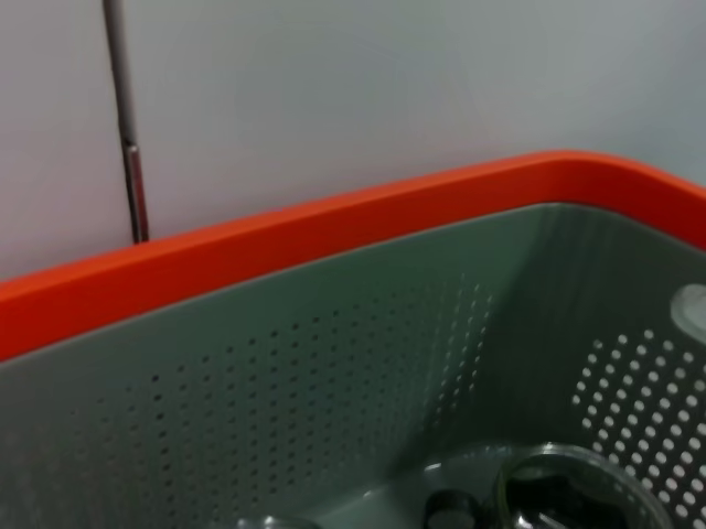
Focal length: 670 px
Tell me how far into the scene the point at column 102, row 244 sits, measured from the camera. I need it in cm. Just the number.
24.6

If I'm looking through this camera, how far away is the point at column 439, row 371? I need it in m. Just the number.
0.356

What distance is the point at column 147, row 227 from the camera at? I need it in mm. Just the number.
251

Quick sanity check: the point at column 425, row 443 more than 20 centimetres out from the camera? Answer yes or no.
yes

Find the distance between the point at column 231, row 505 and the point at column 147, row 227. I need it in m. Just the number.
0.149

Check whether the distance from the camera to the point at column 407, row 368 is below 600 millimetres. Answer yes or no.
yes

